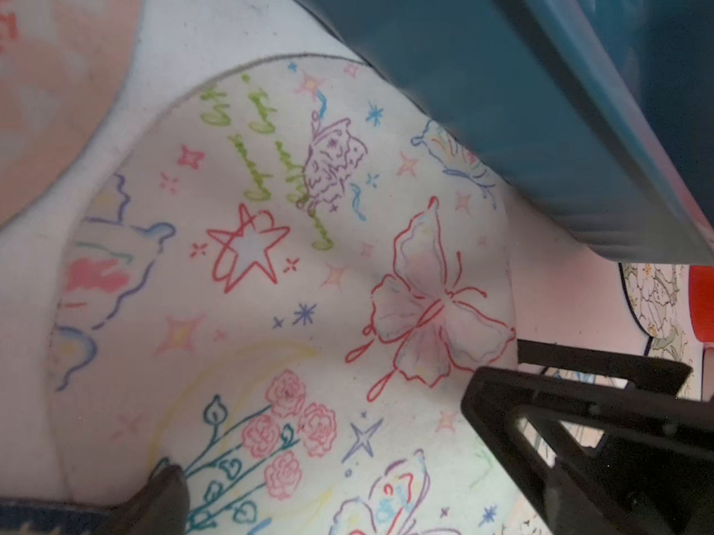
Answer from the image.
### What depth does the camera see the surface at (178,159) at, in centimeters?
about 10.1 centimeters

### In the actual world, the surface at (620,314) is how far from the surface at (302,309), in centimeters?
about 27.6 centimeters

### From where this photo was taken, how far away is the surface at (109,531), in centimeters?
about 7.1 centimeters

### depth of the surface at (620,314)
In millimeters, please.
about 286 millimeters

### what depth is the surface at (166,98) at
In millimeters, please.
about 100 millimeters

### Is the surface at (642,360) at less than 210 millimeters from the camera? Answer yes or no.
yes

